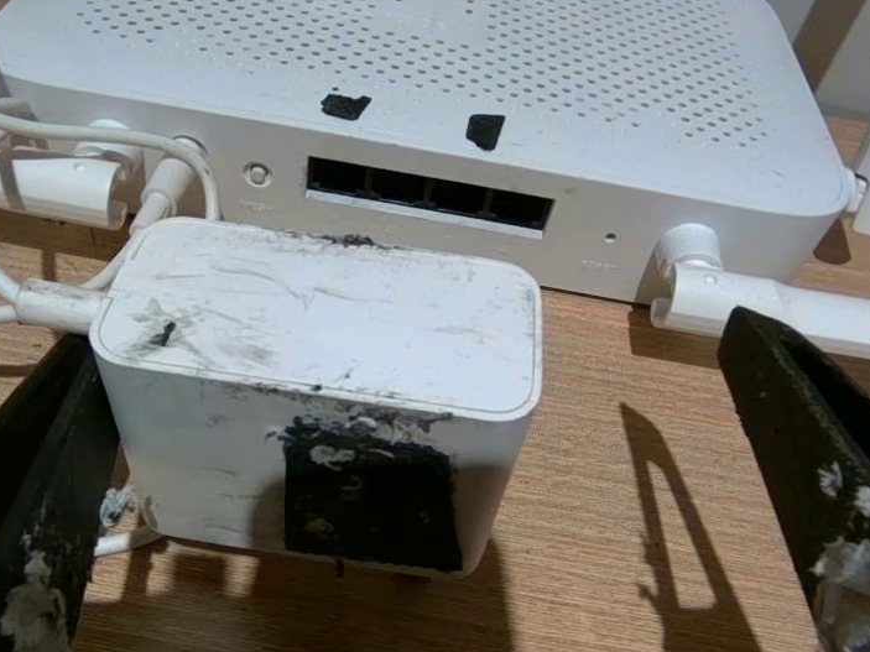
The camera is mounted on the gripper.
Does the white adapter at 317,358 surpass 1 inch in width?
yep
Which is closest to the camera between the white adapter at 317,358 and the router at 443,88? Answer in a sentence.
The white adapter is nearer the lens.
